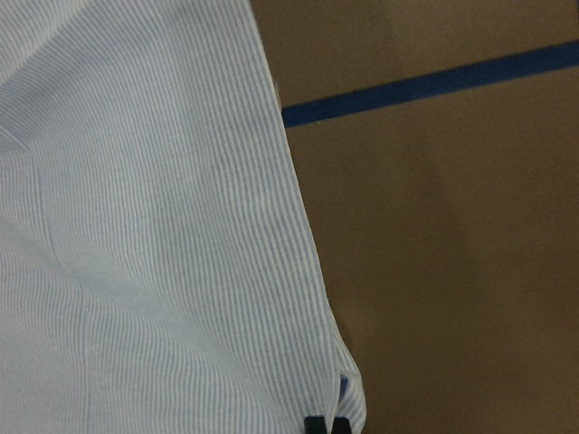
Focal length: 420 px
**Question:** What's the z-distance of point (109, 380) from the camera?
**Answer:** 23.1 centimeters from the camera.

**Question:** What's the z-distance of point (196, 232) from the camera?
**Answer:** 20.5 centimeters from the camera.

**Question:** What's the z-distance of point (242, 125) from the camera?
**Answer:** 19.6 centimeters from the camera.

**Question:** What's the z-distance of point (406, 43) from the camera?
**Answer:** 18.3 centimeters from the camera.

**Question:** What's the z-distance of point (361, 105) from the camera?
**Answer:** 19.2 centimeters from the camera.

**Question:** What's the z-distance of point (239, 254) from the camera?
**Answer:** 18.8 centimeters from the camera.

